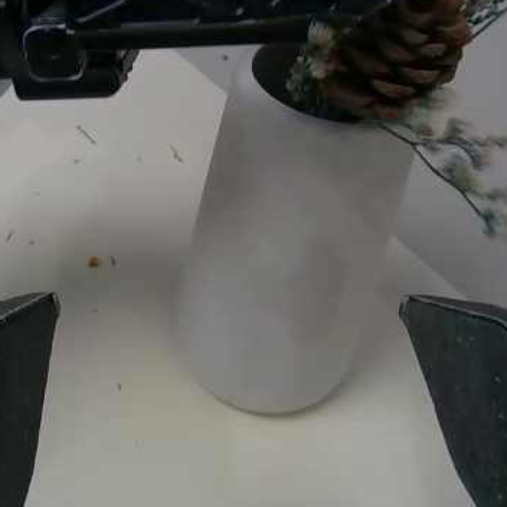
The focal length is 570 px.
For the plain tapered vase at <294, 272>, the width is 7.0 centimetres.
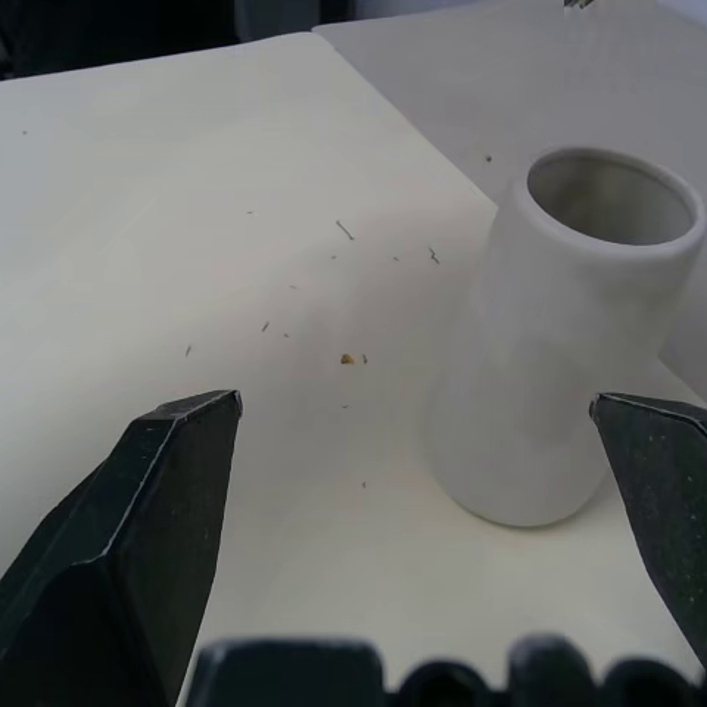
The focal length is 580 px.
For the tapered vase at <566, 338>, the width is 6.5 centimetres.
